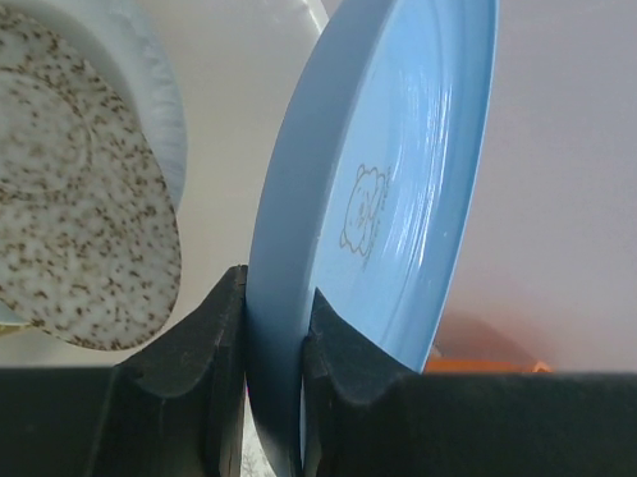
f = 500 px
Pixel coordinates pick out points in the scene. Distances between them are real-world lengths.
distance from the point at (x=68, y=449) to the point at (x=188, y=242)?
Approx. 11.6in
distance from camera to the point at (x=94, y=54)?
Approx. 10.0in
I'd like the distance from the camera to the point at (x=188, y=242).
Approx. 12.4in
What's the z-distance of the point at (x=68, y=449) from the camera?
Approx. 1.2in
